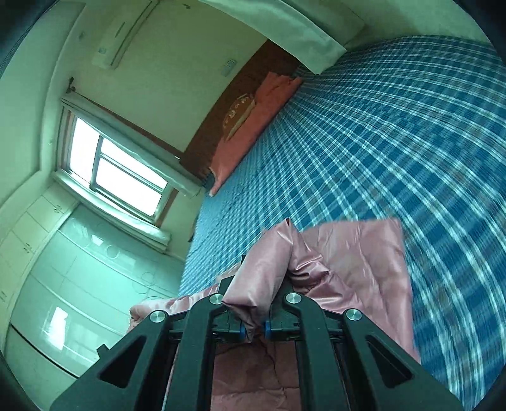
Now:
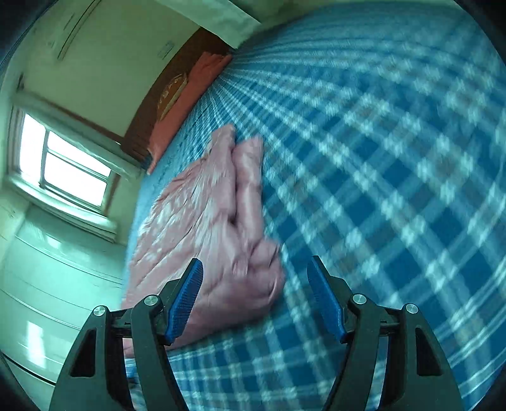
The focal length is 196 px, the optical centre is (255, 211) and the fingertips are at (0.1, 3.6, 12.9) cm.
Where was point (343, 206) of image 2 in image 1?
[476, 324]
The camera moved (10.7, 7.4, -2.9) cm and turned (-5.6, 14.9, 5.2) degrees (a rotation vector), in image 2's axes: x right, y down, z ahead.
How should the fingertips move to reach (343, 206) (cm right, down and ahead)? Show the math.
In image 1: (476, 324)
Lens distortion: too large to triangulate
Estimated depth ~ 13.6 cm
Right of the camera ~ 6.6 cm
Down from the camera ~ -0.3 cm
From the fingertips = (right, down, depth) - fingertips = (6.6, -0.3, 13.6) - (0.1, 3.6, 12.9) = (6.5, -3.9, 0.7) cm
If I closed now, would that point be between the fingertips? no
